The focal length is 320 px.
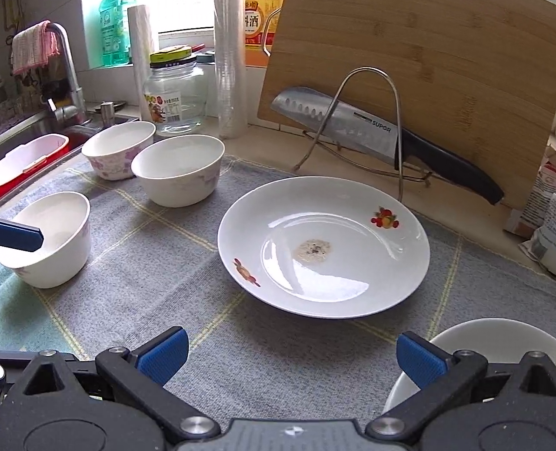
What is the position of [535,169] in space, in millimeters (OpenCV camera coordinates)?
(269, -68, 258)

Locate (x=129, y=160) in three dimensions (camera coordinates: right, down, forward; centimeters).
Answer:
(-19.5, -8.9, 39.1)

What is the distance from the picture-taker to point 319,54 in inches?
14.22

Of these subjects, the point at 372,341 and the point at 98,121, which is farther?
the point at 98,121

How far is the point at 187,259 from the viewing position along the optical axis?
0.295 meters

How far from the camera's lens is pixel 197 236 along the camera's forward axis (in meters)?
0.321

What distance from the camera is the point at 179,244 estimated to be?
31.1cm

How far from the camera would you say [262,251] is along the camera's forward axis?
292 mm

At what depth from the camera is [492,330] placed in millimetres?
184

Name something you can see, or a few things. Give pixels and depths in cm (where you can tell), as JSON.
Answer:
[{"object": "sink", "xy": [22, 136]}, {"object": "food stain", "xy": [323, 246], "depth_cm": 29.9}]

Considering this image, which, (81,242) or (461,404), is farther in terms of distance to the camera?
(81,242)

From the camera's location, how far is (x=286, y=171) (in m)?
0.421

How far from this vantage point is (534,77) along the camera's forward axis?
23.3cm

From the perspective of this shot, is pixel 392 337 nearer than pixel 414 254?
Yes

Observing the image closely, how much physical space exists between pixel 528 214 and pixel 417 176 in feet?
0.489

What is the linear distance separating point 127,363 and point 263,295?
15.5 centimetres

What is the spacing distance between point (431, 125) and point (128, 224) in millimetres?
353

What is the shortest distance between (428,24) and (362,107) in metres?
0.133
